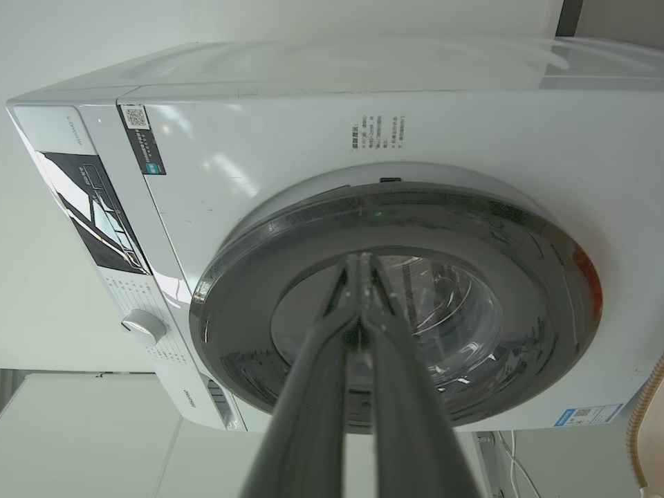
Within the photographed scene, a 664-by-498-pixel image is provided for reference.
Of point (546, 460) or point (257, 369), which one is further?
point (546, 460)

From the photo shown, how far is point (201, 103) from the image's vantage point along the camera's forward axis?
302 millimetres

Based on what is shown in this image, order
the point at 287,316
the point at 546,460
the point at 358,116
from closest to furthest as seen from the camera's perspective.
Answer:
the point at 358,116 < the point at 287,316 < the point at 546,460

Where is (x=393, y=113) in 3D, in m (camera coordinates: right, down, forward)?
(0.054, -0.119, 0.295)

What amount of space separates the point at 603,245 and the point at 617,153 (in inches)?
4.52

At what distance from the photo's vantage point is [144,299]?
0.450 metres

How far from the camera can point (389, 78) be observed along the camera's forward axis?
0.327m

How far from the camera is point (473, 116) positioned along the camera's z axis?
0.295m

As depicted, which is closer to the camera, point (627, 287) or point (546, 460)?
point (627, 287)

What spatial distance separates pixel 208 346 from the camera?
40.8 cm

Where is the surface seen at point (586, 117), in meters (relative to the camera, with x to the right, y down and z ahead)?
(0.235, -0.122, 0.294)

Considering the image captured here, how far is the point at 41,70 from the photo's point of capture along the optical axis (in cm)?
87.0

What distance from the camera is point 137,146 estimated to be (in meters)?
0.324

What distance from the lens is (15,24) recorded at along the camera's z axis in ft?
2.649

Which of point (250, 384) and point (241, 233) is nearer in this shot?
point (241, 233)

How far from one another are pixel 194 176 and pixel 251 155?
0.062 m

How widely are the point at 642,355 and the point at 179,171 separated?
700 millimetres

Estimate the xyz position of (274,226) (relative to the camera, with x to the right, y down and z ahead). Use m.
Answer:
(-0.051, -0.020, 0.310)

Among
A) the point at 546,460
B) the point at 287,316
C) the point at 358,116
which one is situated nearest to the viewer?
the point at 358,116

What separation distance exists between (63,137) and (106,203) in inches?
2.80

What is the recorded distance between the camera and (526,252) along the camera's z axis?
31.9cm

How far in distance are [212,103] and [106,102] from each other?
4.35 inches

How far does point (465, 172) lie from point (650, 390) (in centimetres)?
38.3
